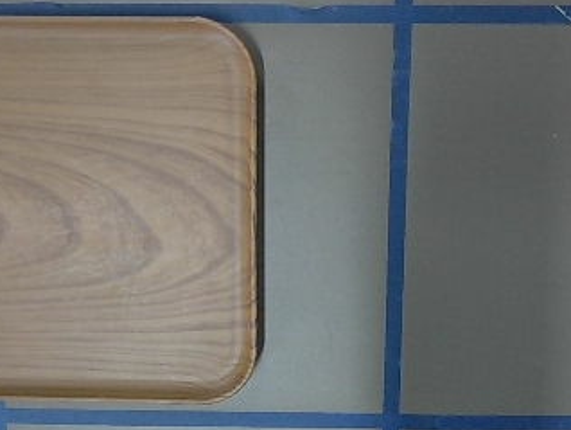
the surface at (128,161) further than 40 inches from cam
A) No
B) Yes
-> A
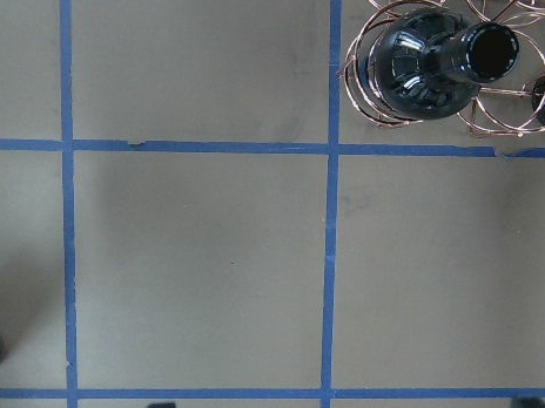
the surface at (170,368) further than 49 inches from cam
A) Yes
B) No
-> B
